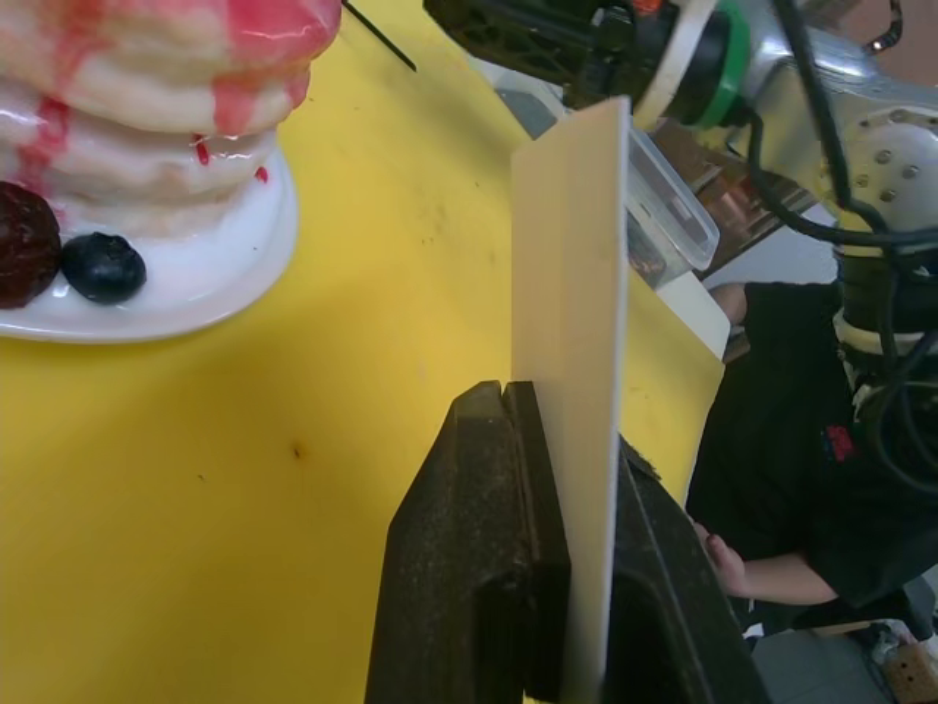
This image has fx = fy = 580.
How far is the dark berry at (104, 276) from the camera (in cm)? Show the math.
Real size ≈ 1.3 cm
Edges: (104, 235), (104, 304)
Size in pixels = 304 - 235 = 69 px
Depth = focal length * real size / size in pixels = 580 * 1.3 / 69 = 10.9 cm
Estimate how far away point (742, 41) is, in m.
0.238
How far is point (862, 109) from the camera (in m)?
0.242
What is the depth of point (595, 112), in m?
0.061
